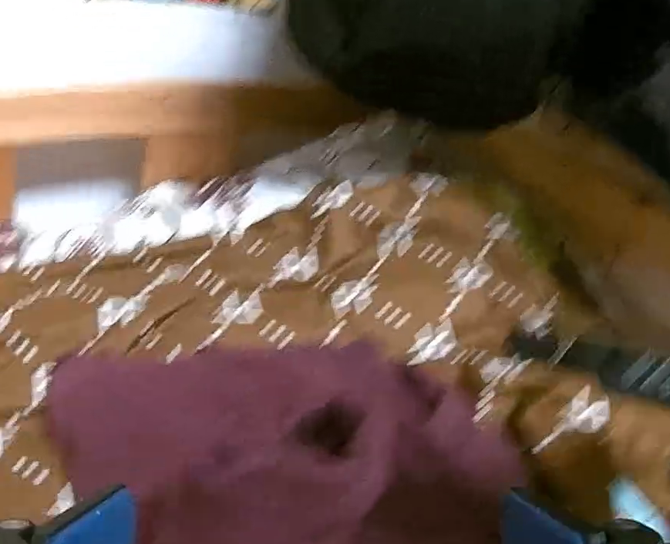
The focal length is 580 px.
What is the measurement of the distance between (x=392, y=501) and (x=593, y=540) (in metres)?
0.267

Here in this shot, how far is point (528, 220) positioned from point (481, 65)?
19.5cm

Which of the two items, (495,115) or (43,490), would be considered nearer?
(43,490)

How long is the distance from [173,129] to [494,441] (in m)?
0.449

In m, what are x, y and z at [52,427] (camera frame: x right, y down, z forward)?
(-0.184, 0.096, 0.328)

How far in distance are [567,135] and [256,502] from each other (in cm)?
52.0

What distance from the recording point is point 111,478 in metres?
0.317

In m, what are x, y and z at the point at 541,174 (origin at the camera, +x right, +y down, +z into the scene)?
(0.240, -0.119, 0.635)

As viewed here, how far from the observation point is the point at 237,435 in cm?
37.1

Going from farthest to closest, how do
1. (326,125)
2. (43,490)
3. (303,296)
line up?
1. (326,125)
2. (303,296)
3. (43,490)

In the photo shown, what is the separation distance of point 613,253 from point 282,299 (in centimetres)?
36.8

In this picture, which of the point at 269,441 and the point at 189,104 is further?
the point at 189,104

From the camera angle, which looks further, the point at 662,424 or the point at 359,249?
the point at 359,249

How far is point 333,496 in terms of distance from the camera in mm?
340

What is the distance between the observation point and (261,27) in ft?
2.175

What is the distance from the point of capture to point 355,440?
1.242 ft

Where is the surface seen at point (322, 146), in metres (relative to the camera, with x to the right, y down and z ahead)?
(-0.013, -0.136, 0.609)

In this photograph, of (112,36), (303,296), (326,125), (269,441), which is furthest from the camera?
(326,125)

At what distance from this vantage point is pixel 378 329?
18.22 inches

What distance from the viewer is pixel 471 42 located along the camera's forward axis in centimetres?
41.2

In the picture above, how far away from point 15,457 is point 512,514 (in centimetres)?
31.6

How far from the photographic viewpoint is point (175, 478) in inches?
13.13

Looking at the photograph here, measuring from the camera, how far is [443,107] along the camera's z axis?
477mm
